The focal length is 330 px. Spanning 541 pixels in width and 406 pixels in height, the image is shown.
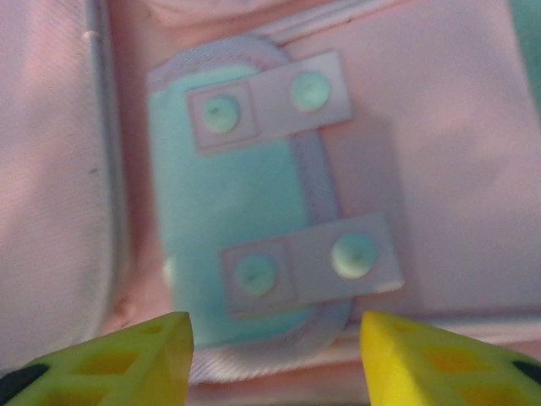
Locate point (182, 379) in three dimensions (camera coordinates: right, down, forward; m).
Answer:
(-0.023, 0.045, 0.086)

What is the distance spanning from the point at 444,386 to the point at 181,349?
0.199ft

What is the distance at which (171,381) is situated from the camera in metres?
0.08

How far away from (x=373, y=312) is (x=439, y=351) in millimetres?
19

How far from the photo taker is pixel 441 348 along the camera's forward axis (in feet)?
0.23

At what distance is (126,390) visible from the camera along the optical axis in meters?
0.06

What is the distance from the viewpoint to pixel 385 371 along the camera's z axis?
76 millimetres

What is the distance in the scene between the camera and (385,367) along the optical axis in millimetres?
75

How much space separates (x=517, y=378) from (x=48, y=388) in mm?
83

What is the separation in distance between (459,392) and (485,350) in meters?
0.02

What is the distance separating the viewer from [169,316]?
86 mm

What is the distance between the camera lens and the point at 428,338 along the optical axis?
0.07 meters

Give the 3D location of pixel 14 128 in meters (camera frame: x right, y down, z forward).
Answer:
(-0.108, -0.033, 0.138)

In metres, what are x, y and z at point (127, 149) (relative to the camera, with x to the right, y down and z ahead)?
(-0.060, -0.024, 0.137)

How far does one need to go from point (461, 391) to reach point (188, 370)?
0.219 ft

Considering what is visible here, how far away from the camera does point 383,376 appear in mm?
78

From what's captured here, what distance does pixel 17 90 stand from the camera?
14.0 cm

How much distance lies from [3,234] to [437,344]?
0.16 meters
